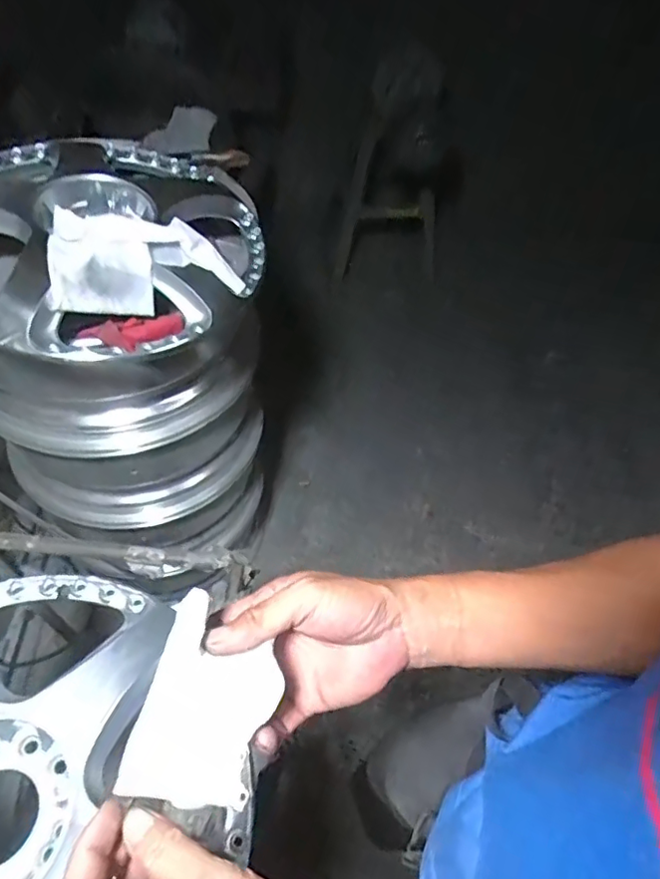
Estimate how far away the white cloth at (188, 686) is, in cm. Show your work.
Edges: (201, 589), (129, 800)
Physical span ≈ 12.9 cm
Span in pixels = sqrt((201 - 129)^2 + (800 - 589)^2) = 223 px
Focal length ≈ 560 px
Distance = focal length * physical span / span in pixels = 560 * 12.9 / 223 = 32.4 cm
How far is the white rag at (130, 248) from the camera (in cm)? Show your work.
Edges: (46, 264), (245, 283)
Physical span ≈ 23.7 cm
Span in pixels = sqrt((245 - 46)^2 + (283 - 264)^2) = 200 px
Distance = focal length * physical span / span in pixels = 560 * 23.7 / 200 = 66.4 cm
